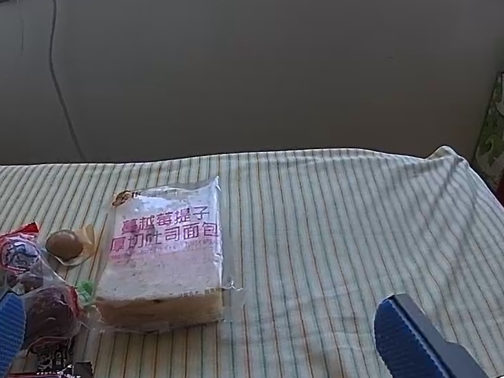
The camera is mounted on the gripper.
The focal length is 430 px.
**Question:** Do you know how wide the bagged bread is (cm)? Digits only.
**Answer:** 7.8

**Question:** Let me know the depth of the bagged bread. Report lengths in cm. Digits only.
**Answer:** 25.6

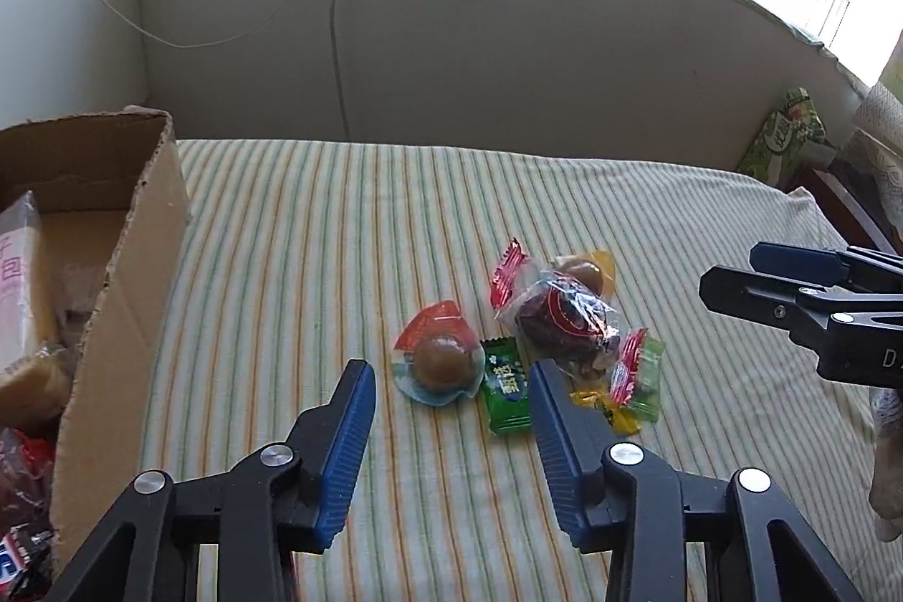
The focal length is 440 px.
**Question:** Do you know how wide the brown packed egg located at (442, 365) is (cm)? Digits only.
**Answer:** 2.5

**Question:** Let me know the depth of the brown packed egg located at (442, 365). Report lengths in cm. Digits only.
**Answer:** 17.5

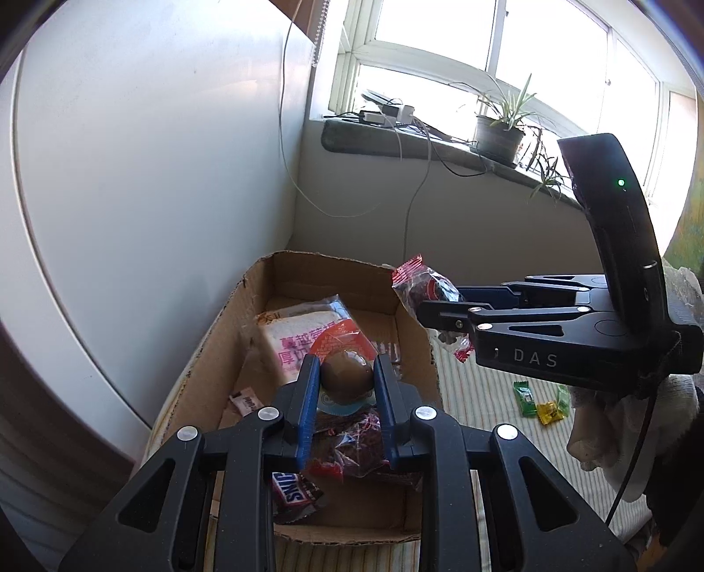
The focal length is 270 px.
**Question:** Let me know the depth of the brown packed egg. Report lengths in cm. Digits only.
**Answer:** 11.3

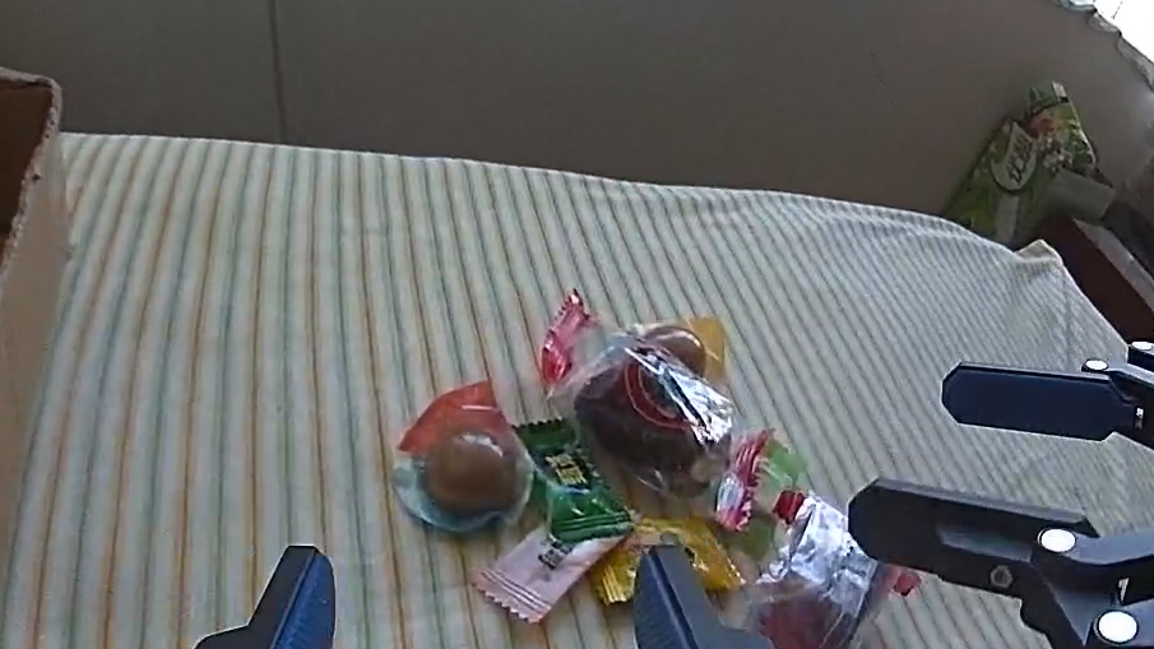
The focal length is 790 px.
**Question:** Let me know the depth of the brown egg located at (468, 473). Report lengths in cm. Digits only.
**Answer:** 21.3

